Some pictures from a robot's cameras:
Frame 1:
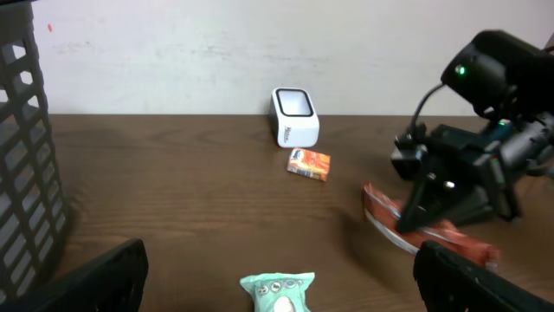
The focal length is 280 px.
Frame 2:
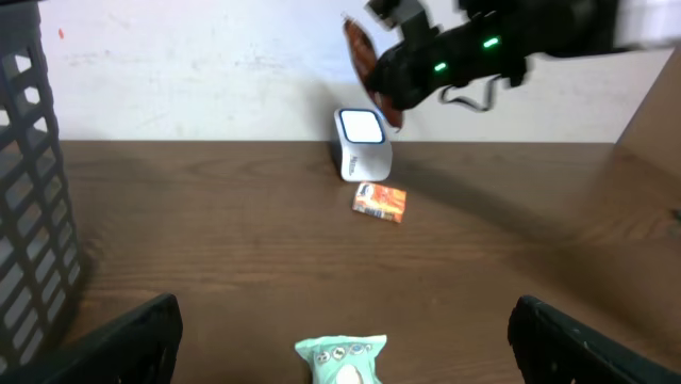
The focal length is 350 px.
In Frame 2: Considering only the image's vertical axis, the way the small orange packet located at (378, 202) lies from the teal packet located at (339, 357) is up.
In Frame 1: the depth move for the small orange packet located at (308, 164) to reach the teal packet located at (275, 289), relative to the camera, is closer
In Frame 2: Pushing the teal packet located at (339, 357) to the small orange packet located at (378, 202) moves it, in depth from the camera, farther
